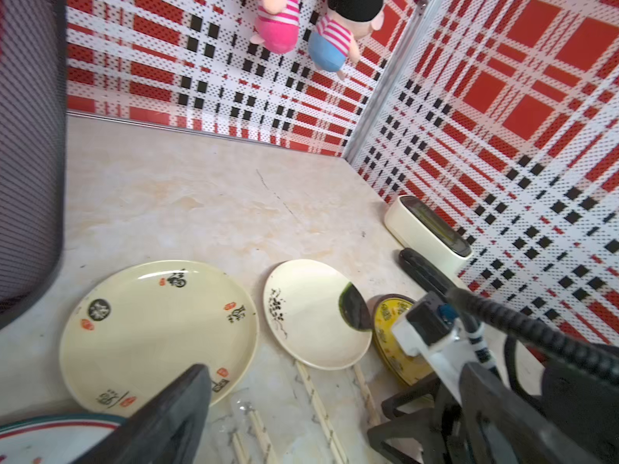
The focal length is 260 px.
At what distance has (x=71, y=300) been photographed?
0.25 metres

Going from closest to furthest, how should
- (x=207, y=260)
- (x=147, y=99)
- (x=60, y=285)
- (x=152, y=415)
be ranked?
1. (x=152, y=415)
2. (x=60, y=285)
3. (x=207, y=260)
4. (x=147, y=99)

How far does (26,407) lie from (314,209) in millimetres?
419

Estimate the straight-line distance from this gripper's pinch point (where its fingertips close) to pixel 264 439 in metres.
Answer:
0.18

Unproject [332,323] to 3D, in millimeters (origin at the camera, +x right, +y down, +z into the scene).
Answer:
(32, 112, 342)

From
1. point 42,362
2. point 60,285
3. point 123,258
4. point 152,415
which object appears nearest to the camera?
point 152,415

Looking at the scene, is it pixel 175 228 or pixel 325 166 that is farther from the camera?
pixel 325 166

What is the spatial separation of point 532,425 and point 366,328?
0.30m

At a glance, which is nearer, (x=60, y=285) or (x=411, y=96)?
(x=60, y=285)

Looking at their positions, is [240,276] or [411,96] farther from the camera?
[411,96]

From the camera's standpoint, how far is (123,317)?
0.25 metres

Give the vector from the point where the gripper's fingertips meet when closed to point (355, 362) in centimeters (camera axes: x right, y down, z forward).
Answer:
(4.5, 9.0, 20.2)

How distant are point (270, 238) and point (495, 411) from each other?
36.7cm

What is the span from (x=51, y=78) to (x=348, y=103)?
2.271 feet

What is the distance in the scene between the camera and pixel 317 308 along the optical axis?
35.1cm

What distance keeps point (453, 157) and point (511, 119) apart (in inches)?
5.53

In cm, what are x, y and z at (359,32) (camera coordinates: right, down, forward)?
(10.2, -37.1, 50.6)

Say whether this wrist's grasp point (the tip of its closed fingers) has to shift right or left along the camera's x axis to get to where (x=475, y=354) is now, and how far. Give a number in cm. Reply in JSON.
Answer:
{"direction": "right", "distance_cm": 12.1}

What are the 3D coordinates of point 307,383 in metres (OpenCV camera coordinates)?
(0.000, 0.149, 0.277)

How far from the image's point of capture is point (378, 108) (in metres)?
0.78

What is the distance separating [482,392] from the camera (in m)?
0.07

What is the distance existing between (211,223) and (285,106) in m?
0.41

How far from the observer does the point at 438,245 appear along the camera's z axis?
513 millimetres

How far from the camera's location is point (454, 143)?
640mm

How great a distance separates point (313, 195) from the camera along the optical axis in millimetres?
569

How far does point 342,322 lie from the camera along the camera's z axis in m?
0.35

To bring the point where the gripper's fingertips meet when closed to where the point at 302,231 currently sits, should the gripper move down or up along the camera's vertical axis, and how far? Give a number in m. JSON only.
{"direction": "up", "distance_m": 0.051}
